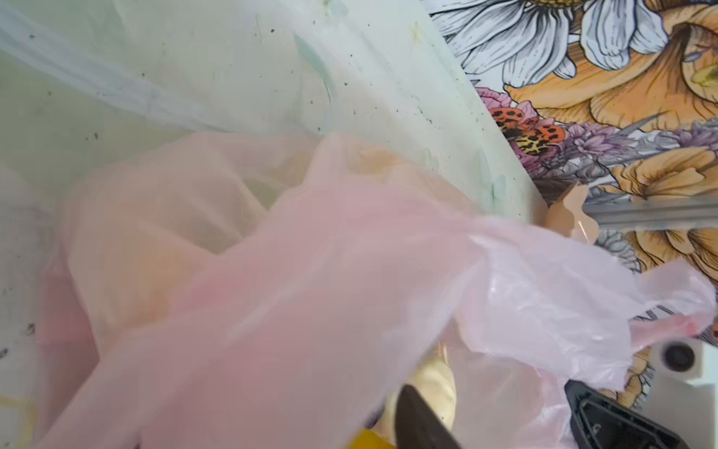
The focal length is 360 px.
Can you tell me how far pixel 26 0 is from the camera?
127 mm

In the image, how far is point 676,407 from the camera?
31.0 centimetres

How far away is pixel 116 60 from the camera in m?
0.16

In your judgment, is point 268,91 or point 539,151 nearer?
point 268,91

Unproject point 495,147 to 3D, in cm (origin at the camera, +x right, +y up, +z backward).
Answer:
(20.1, 11.2, -59.4)

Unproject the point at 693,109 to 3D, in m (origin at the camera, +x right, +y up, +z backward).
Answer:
(0.437, 0.146, -0.560)

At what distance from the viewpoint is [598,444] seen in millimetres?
293

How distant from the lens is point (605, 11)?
0.43 m

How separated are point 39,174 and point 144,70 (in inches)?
2.74

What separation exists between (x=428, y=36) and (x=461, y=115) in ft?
0.35

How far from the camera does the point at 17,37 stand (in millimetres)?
125

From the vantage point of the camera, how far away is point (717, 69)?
494 mm

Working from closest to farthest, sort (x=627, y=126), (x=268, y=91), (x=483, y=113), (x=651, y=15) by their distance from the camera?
(x=268, y=91), (x=651, y=15), (x=483, y=113), (x=627, y=126)

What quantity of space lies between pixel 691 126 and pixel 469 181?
0.34 metres

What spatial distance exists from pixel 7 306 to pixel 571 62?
1.954 ft

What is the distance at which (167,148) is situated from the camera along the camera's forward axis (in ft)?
0.57

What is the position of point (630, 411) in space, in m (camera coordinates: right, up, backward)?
(0.186, -0.122, -0.301)

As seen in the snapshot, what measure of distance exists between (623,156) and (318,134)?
612 millimetres

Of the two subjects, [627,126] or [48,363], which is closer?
[48,363]

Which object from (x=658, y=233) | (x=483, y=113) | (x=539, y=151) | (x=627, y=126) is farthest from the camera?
(x=658, y=233)

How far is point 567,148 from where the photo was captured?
672 mm

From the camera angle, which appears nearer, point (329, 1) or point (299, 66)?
point (299, 66)

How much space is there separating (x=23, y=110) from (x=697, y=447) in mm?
442
